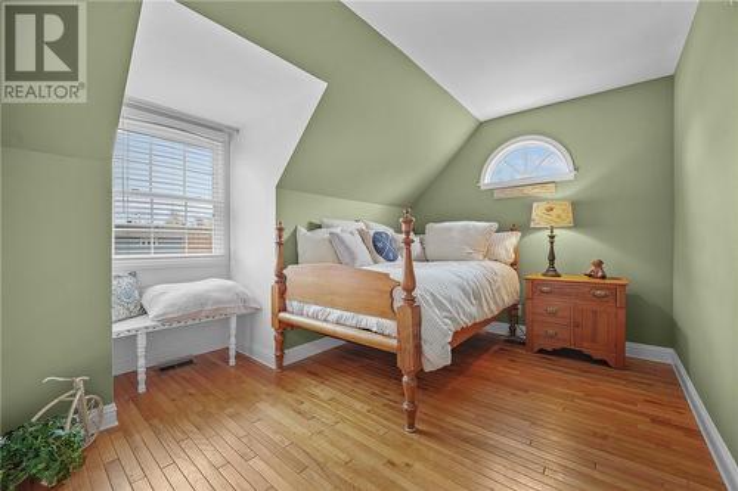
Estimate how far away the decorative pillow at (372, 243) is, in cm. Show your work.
Edges: (358, 231), (399, 258)
Real size ≈ 45.6 cm
Apparent size = √((399 − 358)² + (258 − 231)²) = 49 px
Focal length ≈ 310 px
Distance = focal length × real size ÷ apparent size = 310 × 45.6 ÷ 49 = 288.5 cm
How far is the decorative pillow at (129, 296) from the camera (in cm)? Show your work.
Edges: (126, 272), (126, 319)
Real size ≈ 33.7 cm
Apparent size = 319 − 272 = 47 px
Distance = focal length × real size ÷ apparent size = 310 × 33.7 ÷ 47 = 222.3 cm
